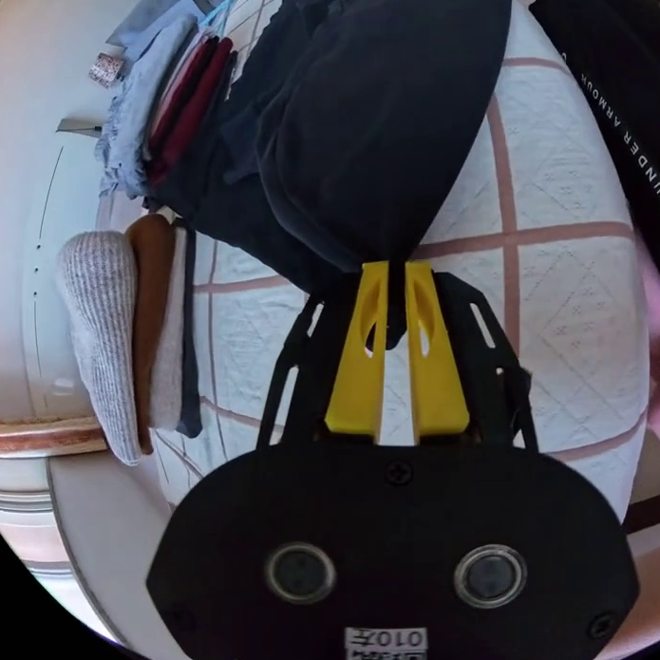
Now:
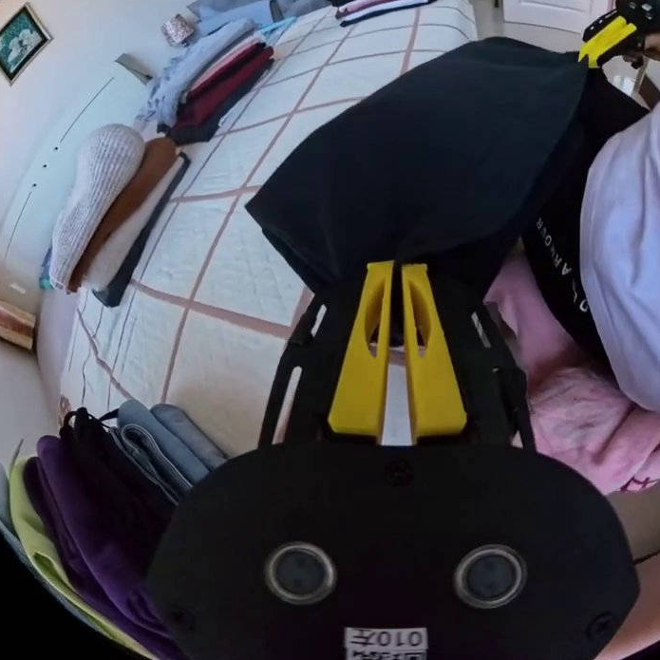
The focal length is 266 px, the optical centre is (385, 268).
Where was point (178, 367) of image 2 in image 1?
hidden
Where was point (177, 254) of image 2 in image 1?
[252, 371]
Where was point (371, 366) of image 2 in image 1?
moved
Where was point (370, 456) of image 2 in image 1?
on the gripper
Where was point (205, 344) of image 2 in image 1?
hidden
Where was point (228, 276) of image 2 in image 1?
hidden
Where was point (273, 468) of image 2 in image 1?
on the gripper
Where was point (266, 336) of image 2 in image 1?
hidden
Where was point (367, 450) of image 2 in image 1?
on the gripper
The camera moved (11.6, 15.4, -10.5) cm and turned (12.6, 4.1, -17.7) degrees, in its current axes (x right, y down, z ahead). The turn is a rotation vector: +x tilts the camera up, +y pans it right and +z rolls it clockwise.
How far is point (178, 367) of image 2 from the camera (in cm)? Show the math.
Match in image 1: hidden, so can't triangulate
Depth ≈ 27.5 cm
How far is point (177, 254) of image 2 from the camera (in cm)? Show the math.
Match in image 1: (252, 371)
Lens distortion: too large to triangulate
Depth ≈ 36.3 cm
